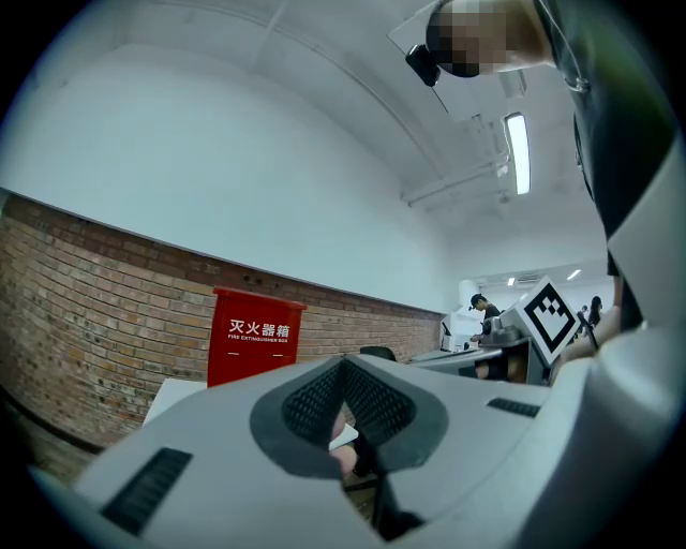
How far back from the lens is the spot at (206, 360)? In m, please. 0.66 m
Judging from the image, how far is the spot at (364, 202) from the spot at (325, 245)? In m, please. 0.67 m
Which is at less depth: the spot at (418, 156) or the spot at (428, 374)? the spot at (428, 374)
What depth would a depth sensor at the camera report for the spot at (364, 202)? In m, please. 1.44 m
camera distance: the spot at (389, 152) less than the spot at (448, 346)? yep
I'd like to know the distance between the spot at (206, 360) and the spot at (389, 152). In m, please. 2.58 m
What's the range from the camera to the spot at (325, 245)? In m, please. 1.11 m
